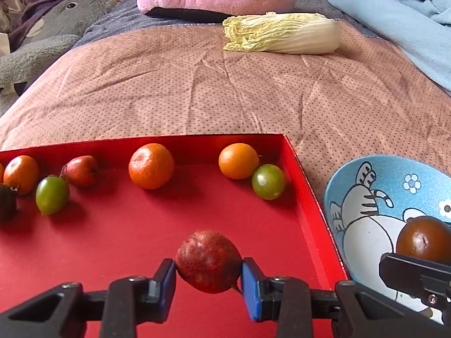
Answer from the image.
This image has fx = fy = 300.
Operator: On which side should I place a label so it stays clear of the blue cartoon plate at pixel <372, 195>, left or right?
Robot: left
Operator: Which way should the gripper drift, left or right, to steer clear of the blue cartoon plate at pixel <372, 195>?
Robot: left
